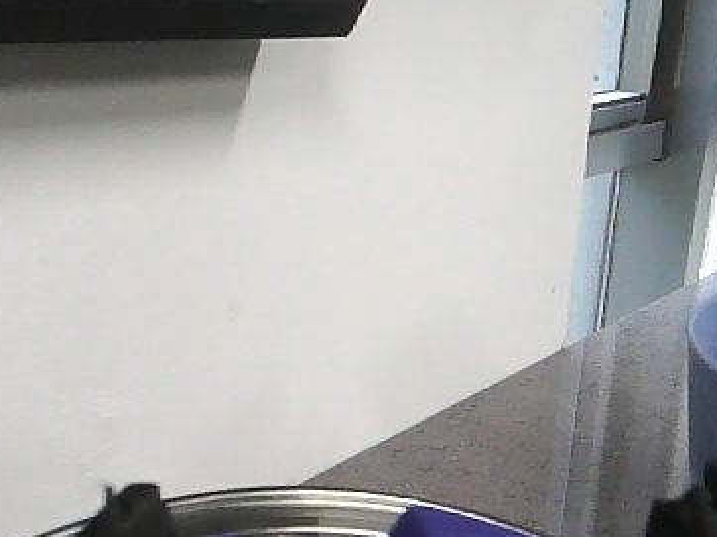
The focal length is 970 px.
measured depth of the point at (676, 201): 63.5 inches.
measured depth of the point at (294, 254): 23.0 inches.
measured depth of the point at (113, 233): 19.2 inches.
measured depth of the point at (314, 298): 23.9 inches.
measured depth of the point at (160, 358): 20.8 inches.
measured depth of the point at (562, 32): 29.1 inches.
